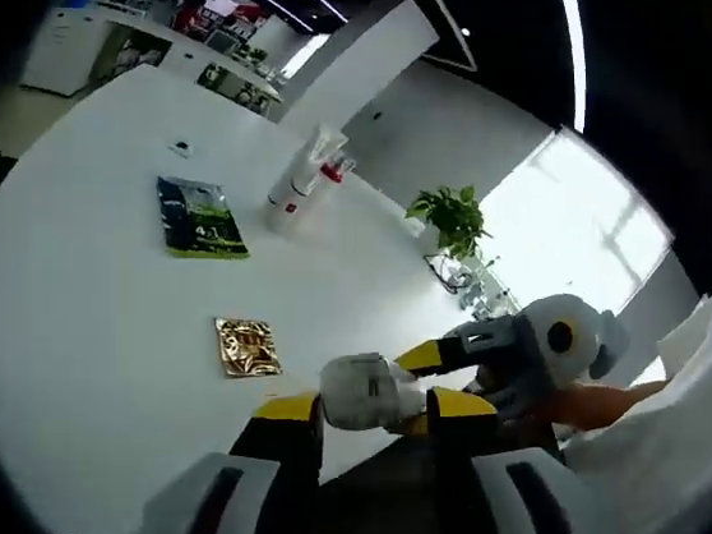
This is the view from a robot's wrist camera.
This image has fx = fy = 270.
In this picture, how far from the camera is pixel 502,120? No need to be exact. 2.4 meters
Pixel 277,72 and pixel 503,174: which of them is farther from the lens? pixel 277,72
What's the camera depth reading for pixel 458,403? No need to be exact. 0.1 meters
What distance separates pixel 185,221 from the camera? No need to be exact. 0.3 meters
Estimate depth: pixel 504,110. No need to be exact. 2.4 meters
